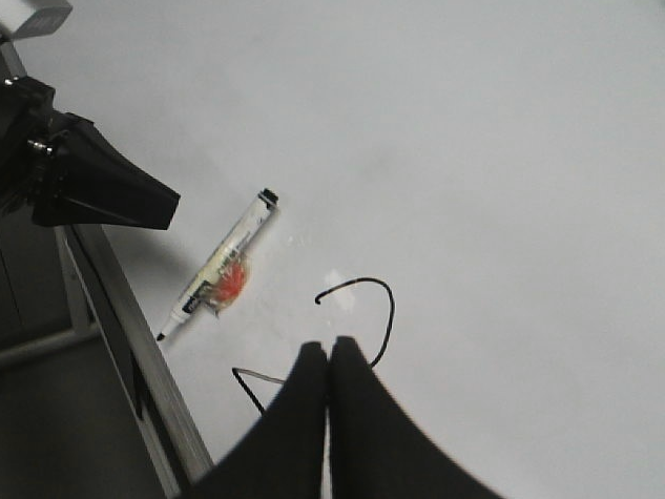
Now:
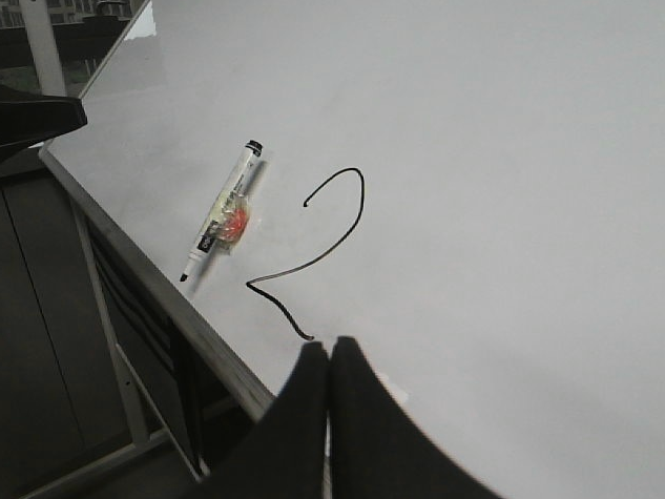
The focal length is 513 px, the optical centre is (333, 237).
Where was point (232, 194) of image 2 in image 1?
[233, 253]
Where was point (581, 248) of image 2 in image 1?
out of view
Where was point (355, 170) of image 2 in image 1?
[384, 286]
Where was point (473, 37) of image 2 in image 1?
[570, 171]
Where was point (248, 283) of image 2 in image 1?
[235, 369]
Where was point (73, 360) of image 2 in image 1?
[16, 248]
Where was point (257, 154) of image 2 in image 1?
[271, 209]
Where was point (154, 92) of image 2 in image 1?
[147, 23]
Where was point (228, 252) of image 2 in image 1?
[216, 314]
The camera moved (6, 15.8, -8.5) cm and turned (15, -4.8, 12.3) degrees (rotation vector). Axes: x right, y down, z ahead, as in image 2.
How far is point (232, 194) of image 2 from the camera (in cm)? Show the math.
In image 1: (233, 253)
Lens distortion: small
Without the rotation = (233, 253) rotated by (-15, 4.8, -12.3) degrees = (294, 407)
Disparity in y = 407 - 194 = 213 px
Pixels from centre = 407 - 237 = 170 px
Depth = (focal length * move down - pixels from centre * move ahead) / disparity = (513 * 15.8 - 170 * (-8.5)) / 213 = (8105.4 - (-1445)) / 213 = 9550.4 / 213 = 44.8 cm
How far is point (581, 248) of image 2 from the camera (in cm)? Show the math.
In image 1: out of view, so can't triangulate
Depth ~ 27.3 cm
